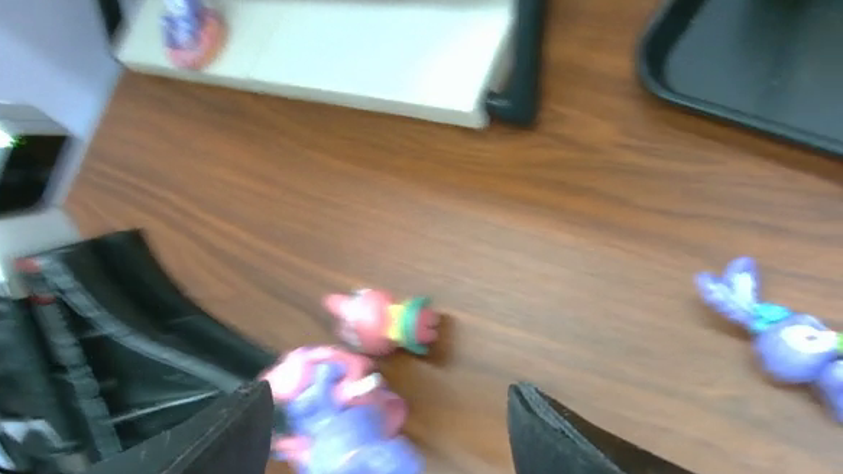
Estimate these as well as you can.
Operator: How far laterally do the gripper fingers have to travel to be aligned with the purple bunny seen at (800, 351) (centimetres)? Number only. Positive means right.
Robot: +18.2
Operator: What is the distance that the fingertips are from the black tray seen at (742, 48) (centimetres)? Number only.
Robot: 31.5
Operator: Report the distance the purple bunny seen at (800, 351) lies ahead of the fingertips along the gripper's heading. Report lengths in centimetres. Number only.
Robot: 6.7
